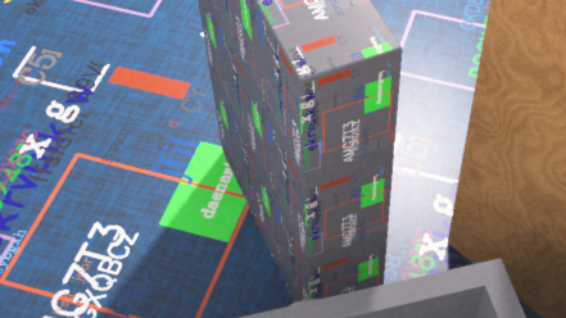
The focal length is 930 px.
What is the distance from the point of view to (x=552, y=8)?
487 millimetres

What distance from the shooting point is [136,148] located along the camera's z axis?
791 mm

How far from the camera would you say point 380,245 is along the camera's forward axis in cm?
60.3

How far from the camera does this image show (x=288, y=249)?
64.0 cm

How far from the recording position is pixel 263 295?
69.6 cm

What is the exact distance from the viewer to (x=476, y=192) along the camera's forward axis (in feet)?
2.113

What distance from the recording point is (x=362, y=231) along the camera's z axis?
58.1cm
